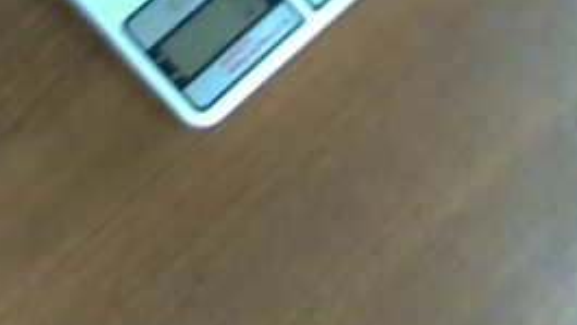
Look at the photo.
Looking through the camera, the spot at pixel (94, 304) is about 323 millimetres away.
The spot at pixel (103, 304) has a depth from the camera of 324 millimetres.
A string stretched from the spot at pixel (90, 123) to the spot at pixel (288, 313) would measure 128 millimetres.
The segment joining the spot at pixel (103, 304) and the spot at pixel (94, 304) has a length of 4 millimetres.
The range from the camera to the spot at pixel (284, 57) is 332 millimetres.
